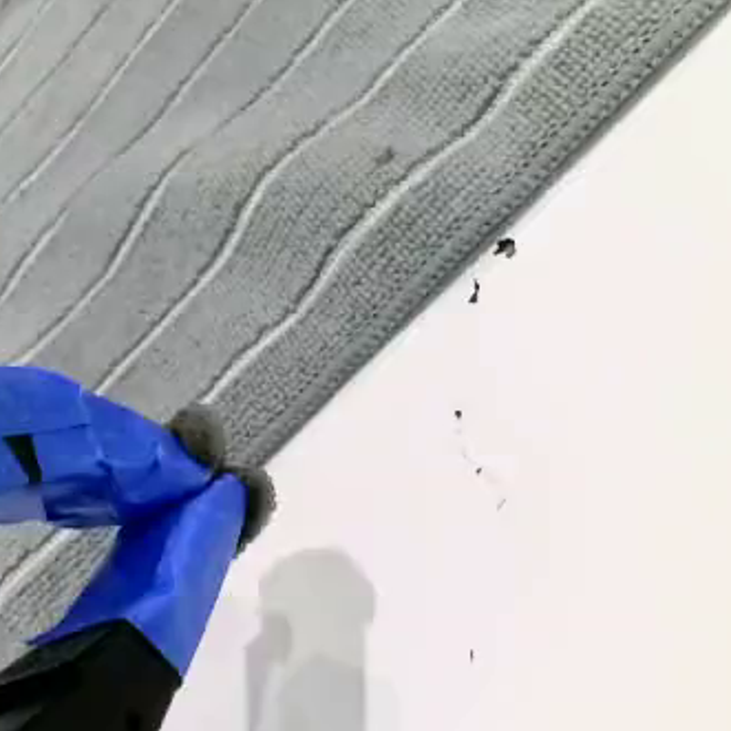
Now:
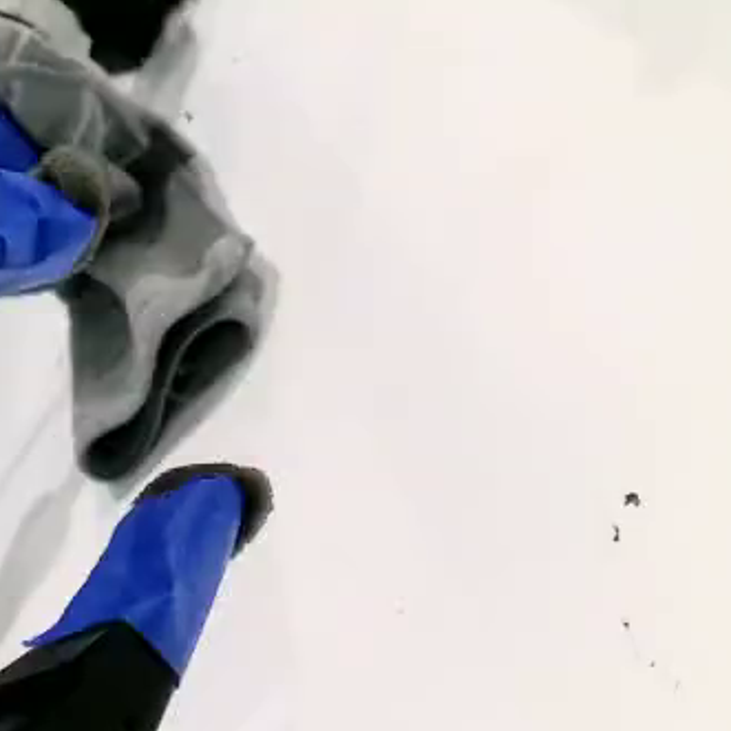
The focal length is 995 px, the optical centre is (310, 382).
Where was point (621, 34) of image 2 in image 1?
out of view
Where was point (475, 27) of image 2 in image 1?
out of view
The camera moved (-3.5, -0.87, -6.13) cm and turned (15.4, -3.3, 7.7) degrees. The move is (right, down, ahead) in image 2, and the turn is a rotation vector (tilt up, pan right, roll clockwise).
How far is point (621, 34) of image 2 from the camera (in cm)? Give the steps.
Match in image 1: out of view, so can't triangulate
Depth ≈ 28.7 cm
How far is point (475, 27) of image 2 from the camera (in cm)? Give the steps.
Match in image 1: out of view, so can't triangulate
Depth ≈ 33.9 cm
